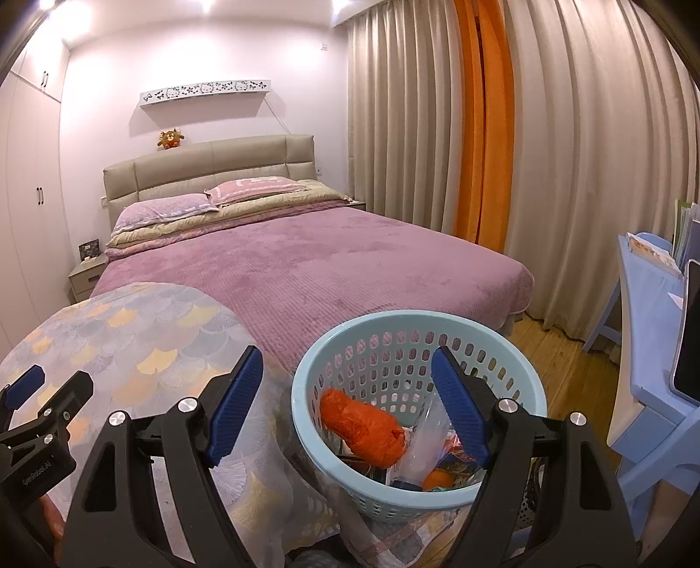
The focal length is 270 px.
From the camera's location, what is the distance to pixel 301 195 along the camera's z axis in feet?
5.883

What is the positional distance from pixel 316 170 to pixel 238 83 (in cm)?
120.9

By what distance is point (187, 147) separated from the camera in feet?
5.559

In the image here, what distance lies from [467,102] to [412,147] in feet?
2.007

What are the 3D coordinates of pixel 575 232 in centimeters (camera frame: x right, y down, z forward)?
(129.6, -29.7, 112.1)

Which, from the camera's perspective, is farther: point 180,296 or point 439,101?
point 439,101

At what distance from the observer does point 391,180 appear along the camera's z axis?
2220 mm

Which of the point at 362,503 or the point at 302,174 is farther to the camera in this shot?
the point at 302,174

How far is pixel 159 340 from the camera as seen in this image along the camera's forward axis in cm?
27.8

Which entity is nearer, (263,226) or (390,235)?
(390,235)

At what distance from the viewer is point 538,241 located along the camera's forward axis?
1.367m

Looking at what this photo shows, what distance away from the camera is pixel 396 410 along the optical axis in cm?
42.1

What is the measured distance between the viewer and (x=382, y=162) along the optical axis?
2265 mm

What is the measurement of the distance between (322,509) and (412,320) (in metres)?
0.273

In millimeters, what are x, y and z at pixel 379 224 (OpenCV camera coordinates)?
(167, -333, 1486)

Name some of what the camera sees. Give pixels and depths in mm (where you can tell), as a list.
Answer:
- blue desk (647,332)
- crumpled orange bag (363,424): 276 mm
- clear plastic bottle (422,441)
- light blue perforated basket (420,323): 366 mm

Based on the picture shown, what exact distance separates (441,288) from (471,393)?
760 mm

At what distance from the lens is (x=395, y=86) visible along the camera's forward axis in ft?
5.941
